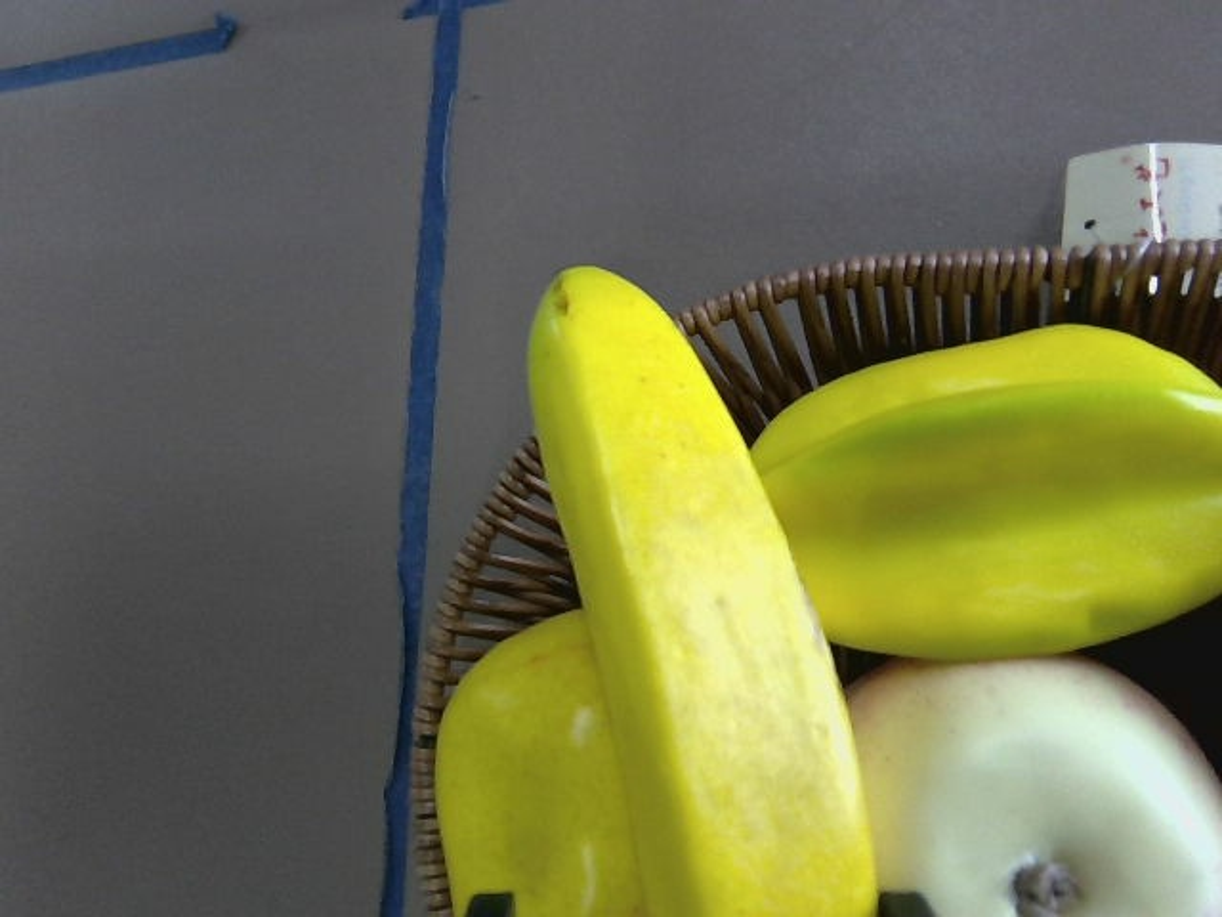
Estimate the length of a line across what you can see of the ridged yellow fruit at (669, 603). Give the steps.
True size ≈ 4.0 cm
Opposite edges: (588, 622), (796, 574)
Apparent size = √((796 − 588)² + (622 − 574)²) = 213 px
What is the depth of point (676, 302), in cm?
25.9
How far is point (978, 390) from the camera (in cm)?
16.5
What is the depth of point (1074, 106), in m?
0.234
